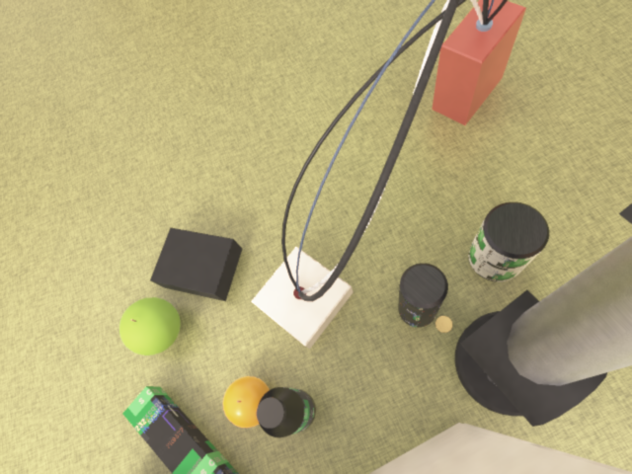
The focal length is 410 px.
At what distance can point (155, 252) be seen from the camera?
688 millimetres

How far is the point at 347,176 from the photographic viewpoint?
68.1cm

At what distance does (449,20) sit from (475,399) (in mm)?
430

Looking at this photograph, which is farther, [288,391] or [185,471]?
[185,471]

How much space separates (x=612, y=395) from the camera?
507 mm

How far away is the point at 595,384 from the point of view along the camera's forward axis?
0.39 metres

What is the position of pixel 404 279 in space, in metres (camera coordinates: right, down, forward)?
(0.100, 0.049, 0.467)

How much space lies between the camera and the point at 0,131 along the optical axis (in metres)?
0.85

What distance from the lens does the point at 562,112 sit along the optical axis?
65.9 centimetres

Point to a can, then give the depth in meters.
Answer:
(508, 241), 0.487 meters

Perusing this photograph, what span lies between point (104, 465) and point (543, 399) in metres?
0.57

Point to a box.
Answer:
(197, 264)

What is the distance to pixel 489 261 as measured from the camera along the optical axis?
524mm

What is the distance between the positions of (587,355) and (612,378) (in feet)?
0.91

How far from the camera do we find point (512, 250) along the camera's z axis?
19.00 inches

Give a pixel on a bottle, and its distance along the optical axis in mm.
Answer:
[285,412], 445 mm

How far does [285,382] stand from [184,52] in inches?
26.87

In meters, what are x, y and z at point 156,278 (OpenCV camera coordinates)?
(-0.239, 0.063, 0.620)

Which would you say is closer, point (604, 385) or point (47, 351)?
point (604, 385)

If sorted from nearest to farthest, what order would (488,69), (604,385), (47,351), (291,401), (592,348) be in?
(592,348) → (291,401) → (604,385) → (488,69) → (47,351)
